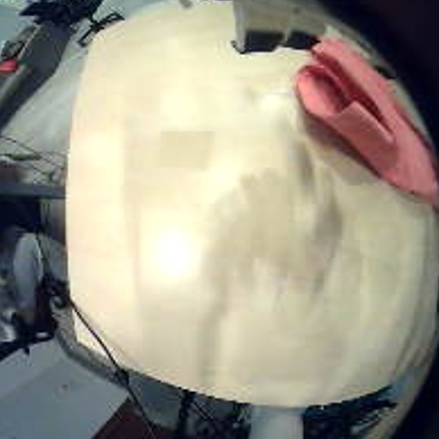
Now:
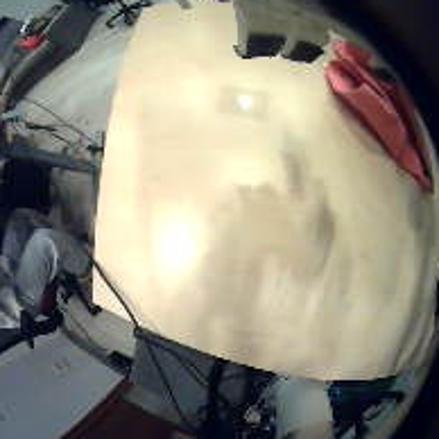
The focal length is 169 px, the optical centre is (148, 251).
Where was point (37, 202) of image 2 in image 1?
[29, 229]
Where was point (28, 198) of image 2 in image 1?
[19, 226]
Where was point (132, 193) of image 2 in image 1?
[92, 250]
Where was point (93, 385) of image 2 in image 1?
[100, 404]
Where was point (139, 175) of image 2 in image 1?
[95, 233]
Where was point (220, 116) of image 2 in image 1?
[160, 170]
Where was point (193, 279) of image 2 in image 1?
[151, 327]
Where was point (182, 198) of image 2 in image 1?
[132, 256]
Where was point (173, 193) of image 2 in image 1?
[124, 252]
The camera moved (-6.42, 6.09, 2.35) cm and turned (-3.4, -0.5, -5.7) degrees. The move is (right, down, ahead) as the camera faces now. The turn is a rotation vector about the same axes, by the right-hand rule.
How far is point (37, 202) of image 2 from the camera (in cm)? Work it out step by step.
Same point in image 1: (29, 229)
Lens distortion: too large to triangulate
Estimated depth ≈ 151.9 cm
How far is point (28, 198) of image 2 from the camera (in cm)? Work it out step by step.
Same point in image 1: (19, 226)
Lens distortion: too large to triangulate
Estimated depth ≈ 143.3 cm
